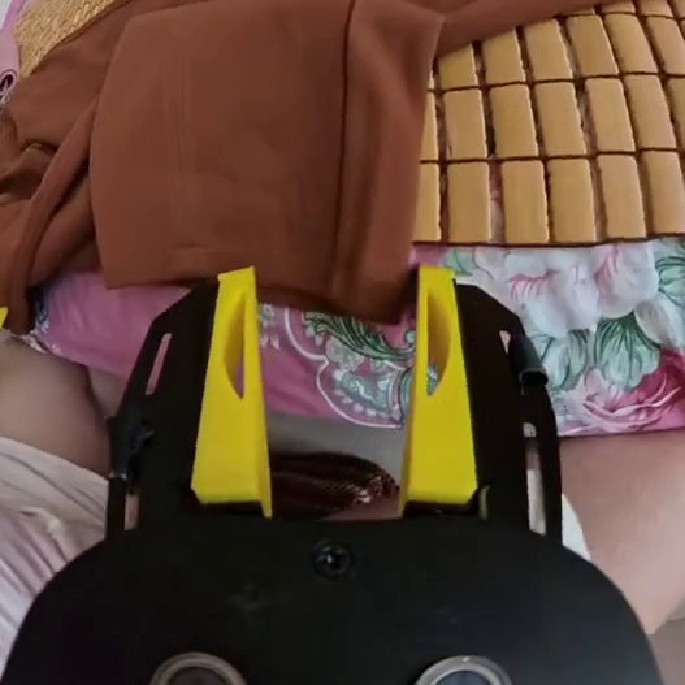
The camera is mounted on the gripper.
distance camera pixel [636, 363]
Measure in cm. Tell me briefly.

The distance between the lens and pixel [636, 363] is 12.8 cm.

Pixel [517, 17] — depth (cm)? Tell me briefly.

Seen from the camera, pixel [517, 17] lies at a depth of 11.4 cm.

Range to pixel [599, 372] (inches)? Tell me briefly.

Pixel [599, 372] is at a depth of 5.4 in.

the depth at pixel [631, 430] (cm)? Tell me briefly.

Pixel [631, 430] appears at a camera distance of 15.1 cm.

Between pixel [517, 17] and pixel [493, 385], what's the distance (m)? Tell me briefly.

The distance separating pixel [517, 17] and pixel [493, 385] is roughly 0.169 m.

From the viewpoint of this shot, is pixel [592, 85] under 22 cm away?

yes

